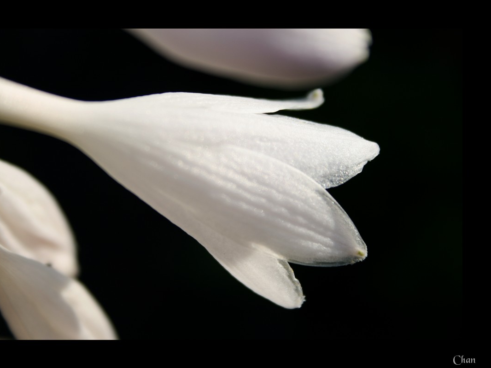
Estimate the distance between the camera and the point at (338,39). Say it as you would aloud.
eleven centimetres
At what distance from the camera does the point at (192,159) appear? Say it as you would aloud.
nine centimetres
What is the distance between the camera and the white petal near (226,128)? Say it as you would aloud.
nine centimetres
